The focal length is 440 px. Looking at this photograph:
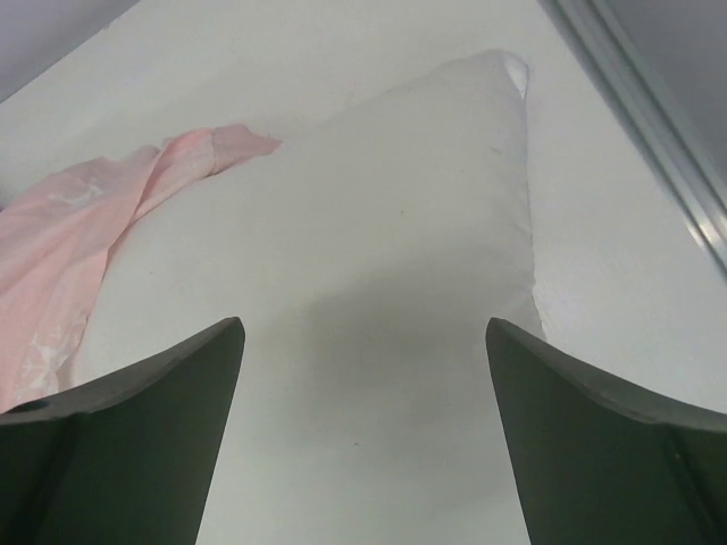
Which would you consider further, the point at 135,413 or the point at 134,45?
the point at 134,45

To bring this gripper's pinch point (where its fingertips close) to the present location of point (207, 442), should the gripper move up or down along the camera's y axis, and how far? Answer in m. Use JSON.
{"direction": "down", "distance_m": 0.027}

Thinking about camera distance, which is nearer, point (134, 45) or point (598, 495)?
point (598, 495)

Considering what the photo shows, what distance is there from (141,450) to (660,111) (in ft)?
1.459

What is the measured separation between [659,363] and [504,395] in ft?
0.952

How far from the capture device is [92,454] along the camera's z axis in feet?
0.225

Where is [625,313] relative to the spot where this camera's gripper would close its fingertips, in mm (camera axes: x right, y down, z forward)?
(214, 13, 205)

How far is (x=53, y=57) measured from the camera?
54.5cm

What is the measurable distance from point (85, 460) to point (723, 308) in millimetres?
425

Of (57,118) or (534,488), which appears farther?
(57,118)

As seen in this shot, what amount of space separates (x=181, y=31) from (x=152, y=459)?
1.850ft

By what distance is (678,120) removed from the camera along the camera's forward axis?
14.13 inches

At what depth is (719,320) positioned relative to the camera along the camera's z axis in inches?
13.41

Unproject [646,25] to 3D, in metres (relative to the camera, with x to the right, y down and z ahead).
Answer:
(0.228, -0.203, 0.350)

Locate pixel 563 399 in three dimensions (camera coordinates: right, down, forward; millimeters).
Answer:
(41, 25, 90)

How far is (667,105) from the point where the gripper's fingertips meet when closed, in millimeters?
368

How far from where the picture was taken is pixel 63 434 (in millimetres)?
62

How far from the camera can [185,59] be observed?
0.504m

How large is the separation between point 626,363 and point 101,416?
380 mm

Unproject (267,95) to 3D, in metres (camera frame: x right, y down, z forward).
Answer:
(-0.105, -0.194, 0.468)

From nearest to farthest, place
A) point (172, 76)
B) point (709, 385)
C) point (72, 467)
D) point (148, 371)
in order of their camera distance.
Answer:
point (72, 467)
point (148, 371)
point (709, 385)
point (172, 76)

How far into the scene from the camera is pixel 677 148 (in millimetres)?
360

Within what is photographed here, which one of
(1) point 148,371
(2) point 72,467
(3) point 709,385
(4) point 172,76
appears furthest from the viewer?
(4) point 172,76

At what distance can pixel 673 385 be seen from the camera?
0.341 metres

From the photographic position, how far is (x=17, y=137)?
555 mm

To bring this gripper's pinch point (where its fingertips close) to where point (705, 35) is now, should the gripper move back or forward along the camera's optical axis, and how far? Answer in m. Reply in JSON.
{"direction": "forward", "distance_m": 0.157}
